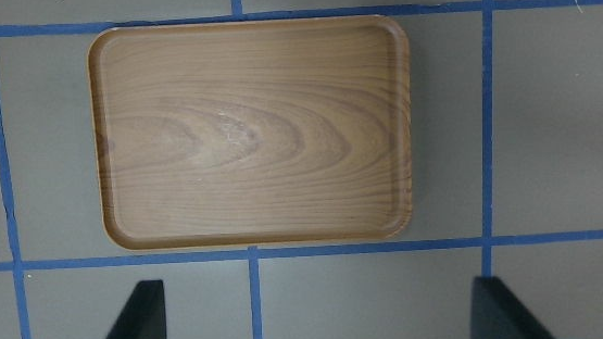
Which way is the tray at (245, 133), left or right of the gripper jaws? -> Left
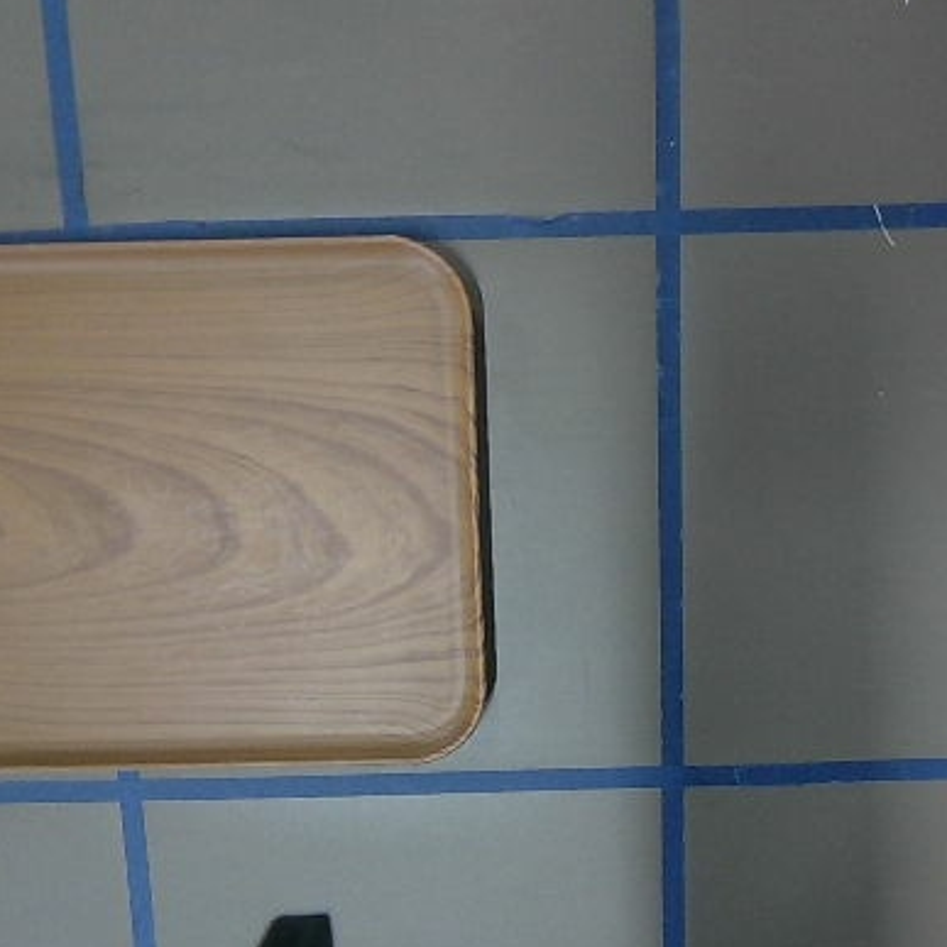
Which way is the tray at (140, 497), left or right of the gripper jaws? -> Left
